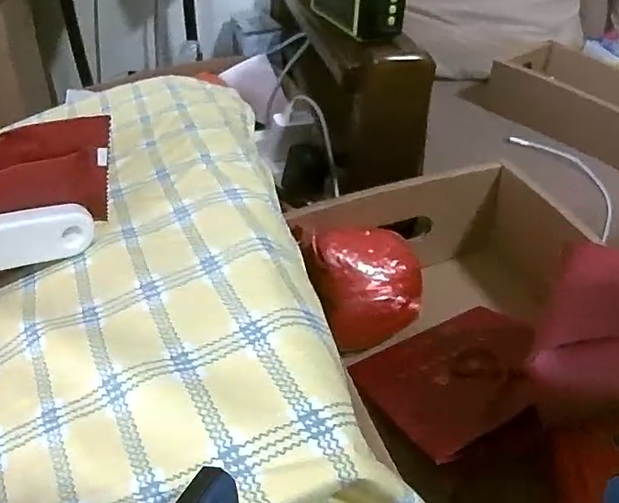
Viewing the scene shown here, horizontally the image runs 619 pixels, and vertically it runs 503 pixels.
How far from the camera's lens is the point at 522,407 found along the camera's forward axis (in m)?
0.319

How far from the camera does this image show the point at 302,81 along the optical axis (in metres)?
0.735

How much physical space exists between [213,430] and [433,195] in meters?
0.359

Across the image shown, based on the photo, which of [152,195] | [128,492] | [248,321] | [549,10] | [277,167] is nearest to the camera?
[128,492]

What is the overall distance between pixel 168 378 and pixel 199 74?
0.734 meters

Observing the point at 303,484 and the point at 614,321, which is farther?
the point at 614,321

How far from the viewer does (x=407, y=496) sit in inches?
6.52

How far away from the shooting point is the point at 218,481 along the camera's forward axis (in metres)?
0.102

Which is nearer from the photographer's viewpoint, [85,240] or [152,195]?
[85,240]

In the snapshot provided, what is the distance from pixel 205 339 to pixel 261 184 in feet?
0.414

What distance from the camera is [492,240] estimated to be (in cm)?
51.2

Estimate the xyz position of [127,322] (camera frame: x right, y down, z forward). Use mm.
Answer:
(-78, 27, 202)

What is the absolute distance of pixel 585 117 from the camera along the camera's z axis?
64.2 cm

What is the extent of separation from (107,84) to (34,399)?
73.9 centimetres

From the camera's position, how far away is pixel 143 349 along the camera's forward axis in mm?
190

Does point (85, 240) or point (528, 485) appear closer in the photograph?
point (85, 240)

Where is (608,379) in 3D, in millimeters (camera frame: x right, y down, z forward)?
(154, 64, 221)

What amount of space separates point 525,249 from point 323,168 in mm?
256

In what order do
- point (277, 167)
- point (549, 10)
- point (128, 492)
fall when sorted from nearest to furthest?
point (128, 492) < point (277, 167) < point (549, 10)

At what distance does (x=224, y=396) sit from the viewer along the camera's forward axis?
17.1 centimetres

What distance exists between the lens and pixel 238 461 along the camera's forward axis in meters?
0.150

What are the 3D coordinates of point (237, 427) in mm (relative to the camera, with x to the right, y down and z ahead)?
(-26, 57, 161)

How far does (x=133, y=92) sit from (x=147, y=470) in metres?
0.345
